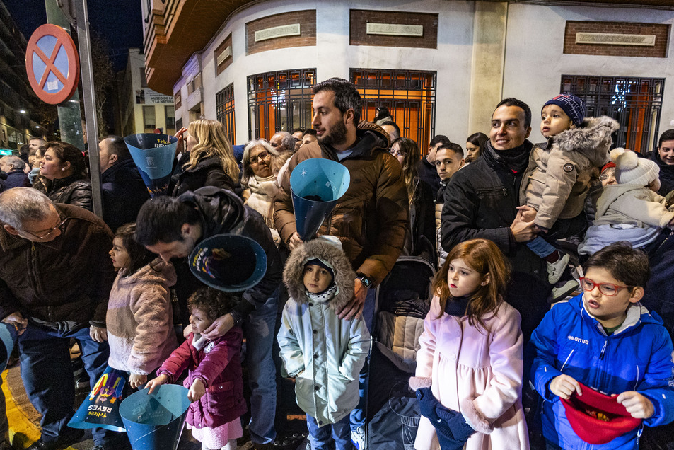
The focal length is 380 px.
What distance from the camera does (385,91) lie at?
28.2 ft

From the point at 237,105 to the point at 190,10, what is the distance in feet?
8.14

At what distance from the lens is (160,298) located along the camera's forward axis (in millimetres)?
2226

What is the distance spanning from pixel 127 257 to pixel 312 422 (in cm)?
143

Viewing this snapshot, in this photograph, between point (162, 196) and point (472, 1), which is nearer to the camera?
point (162, 196)

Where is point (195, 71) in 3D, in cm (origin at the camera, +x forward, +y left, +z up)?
(1398, 507, 553)

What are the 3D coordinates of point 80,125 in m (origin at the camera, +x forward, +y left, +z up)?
(2.66, 1.73, 0.67)

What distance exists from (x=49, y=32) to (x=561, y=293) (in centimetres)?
347

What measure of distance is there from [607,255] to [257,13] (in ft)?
30.5

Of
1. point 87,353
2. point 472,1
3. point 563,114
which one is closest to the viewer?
point 563,114

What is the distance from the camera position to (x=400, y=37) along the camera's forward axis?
27.2 ft

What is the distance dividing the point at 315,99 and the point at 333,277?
1.00 m

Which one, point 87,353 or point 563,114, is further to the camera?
point 87,353

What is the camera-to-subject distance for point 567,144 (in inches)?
78.5

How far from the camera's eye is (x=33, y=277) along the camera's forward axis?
2.33 m

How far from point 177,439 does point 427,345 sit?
1.33m

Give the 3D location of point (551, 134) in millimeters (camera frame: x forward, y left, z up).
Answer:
(2228, -1263, 531)

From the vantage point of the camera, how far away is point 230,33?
9.93 metres

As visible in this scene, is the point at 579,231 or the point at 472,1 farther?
the point at 472,1

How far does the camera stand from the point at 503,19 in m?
8.15

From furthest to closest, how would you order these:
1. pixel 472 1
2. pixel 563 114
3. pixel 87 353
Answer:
1. pixel 472 1
2. pixel 87 353
3. pixel 563 114

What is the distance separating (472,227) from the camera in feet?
7.44

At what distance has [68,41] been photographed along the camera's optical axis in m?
2.35
